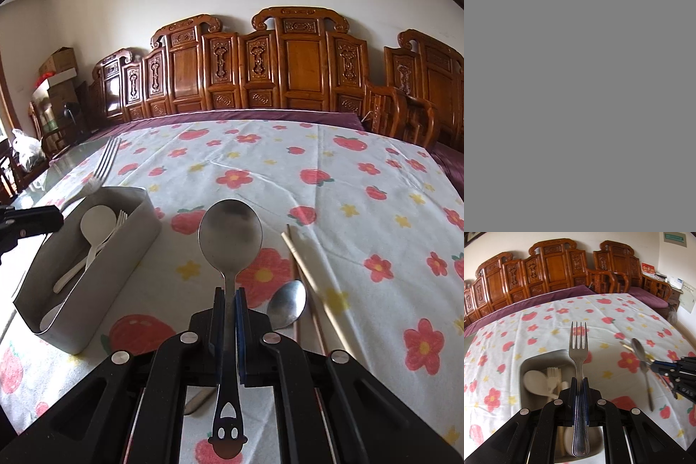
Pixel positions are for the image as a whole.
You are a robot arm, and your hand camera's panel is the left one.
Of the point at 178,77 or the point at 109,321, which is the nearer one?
the point at 109,321

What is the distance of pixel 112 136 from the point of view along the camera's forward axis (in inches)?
28.35

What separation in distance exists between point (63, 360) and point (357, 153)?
56.6 centimetres

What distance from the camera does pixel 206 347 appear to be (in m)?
0.077

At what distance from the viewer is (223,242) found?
0.469ft

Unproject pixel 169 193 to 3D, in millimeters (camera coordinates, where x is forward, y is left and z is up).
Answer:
(334, 98, 60)

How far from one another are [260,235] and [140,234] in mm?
151

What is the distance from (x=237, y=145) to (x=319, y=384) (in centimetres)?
44.4

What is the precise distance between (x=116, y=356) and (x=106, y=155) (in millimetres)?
648

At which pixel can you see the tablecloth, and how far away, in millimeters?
(355, 214), 251 millimeters

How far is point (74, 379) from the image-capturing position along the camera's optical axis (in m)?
0.138

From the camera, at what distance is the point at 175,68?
3.594 feet

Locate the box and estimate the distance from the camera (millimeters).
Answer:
[123, 249], 210 millimeters

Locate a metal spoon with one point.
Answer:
(229,235)

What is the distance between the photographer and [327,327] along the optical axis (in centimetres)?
16.1

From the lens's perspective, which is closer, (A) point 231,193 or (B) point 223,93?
(A) point 231,193

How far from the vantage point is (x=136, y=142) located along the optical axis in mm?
575

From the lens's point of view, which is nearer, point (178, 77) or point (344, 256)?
point (344, 256)

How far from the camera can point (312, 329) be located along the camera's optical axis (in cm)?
16.2

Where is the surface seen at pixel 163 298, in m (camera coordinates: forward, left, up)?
(0.203, 0.067, -0.065)
